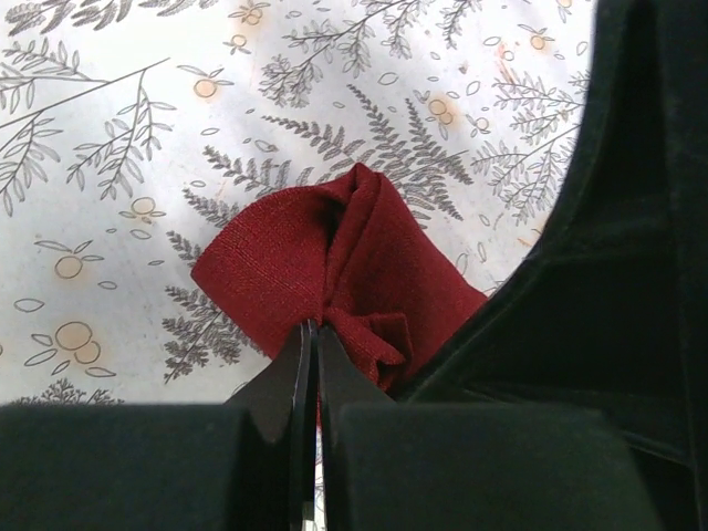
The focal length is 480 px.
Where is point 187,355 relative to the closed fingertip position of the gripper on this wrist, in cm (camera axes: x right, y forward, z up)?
(-4.8, 1.9, -1.2)

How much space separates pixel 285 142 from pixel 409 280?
0.265 feet

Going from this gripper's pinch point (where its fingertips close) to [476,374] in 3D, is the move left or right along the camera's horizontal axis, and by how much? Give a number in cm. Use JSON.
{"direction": "right", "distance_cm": 4.1}

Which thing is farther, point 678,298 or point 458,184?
point 458,184

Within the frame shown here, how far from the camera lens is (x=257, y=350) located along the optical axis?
6.95 inches

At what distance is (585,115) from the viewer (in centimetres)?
7.6

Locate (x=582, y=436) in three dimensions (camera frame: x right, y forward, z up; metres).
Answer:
(0.016, 0.033, -0.012)

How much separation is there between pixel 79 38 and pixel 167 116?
0.147ft

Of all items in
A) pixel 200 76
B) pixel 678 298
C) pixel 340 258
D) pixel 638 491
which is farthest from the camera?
pixel 200 76

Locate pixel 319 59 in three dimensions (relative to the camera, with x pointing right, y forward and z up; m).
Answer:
(-0.016, 0.211, 0.092)

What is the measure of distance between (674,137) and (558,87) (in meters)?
0.212

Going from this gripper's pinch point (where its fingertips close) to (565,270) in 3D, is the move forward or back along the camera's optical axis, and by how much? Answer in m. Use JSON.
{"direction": "back", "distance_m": 0.058}

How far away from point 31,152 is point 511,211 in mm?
202

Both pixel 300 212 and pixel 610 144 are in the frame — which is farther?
pixel 300 212

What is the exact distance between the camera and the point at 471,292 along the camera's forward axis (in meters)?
0.190

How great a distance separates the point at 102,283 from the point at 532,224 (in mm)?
189

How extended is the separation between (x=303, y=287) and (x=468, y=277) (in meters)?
0.095

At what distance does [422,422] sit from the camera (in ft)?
0.110

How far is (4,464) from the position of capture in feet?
0.097

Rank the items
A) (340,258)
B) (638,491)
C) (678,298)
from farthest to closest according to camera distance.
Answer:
(340,258)
(678,298)
(638,491)

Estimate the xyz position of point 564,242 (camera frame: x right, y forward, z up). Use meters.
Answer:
(0.037, 0.087, 0.004)

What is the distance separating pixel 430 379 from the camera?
4.83 inches

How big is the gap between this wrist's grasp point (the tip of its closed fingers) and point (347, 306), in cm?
1.3

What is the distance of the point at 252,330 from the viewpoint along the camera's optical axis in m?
0.154

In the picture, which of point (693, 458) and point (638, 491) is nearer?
point (638, 491)

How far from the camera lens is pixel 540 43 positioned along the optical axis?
25.9 centimetres

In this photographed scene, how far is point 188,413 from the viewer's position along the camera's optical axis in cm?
3.3
